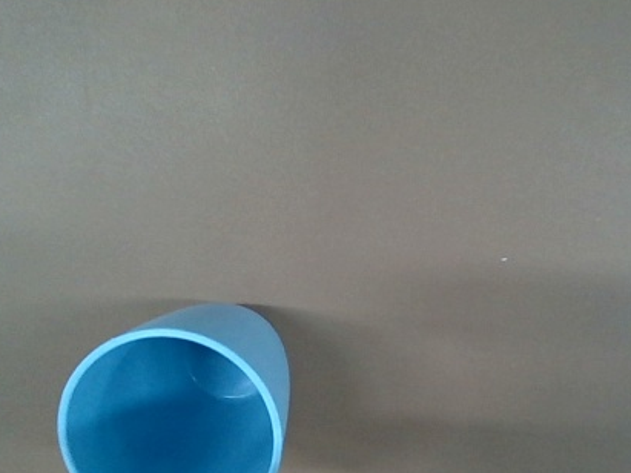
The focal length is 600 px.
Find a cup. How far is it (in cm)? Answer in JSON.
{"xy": [172, 412], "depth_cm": 28.3}
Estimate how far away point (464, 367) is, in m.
0.31
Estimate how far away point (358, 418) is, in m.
0.32
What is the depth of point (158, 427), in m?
0.27
